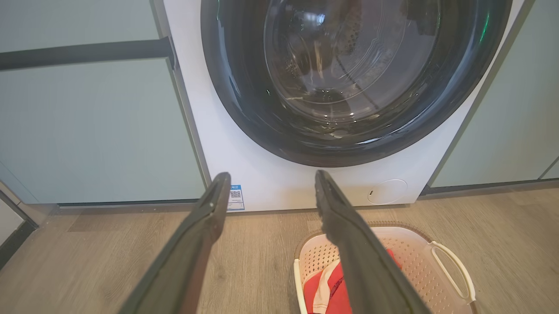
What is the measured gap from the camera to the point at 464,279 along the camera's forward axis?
14.01 inches

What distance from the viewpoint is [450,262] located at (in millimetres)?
392

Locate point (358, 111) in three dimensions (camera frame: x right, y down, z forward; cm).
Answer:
(16.5, -8.3, 44.2)

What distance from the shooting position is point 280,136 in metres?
0.441

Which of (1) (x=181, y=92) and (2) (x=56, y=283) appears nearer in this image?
(1) (x=181, y=92)

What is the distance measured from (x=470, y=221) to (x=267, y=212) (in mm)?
626

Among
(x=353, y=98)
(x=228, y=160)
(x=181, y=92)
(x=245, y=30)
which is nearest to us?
(x=245, y=30)

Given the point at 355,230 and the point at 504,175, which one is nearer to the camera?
the point at 355,230

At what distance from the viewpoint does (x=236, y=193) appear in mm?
582

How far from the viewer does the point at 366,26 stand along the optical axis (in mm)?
365

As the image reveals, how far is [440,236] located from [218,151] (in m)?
0.660

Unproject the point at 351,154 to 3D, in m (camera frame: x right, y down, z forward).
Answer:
(0.158, 0.006, 0.463)

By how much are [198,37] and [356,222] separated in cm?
37.9

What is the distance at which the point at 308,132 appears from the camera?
0.448m

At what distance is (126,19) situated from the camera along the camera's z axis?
323 mm

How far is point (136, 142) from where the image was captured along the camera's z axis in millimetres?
470

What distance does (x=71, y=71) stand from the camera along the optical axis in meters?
0.366

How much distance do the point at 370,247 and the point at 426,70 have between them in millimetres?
429

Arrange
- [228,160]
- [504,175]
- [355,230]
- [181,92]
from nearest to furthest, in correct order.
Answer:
1. [355,230]
2. [181,92]
3. [228,160]
4. [504,175]

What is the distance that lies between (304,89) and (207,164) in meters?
0.285

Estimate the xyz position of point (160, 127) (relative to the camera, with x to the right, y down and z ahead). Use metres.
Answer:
(-0.250, -0.050, 0.450)

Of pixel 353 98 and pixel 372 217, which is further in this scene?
pixel 372 217

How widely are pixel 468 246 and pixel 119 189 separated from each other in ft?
3.178
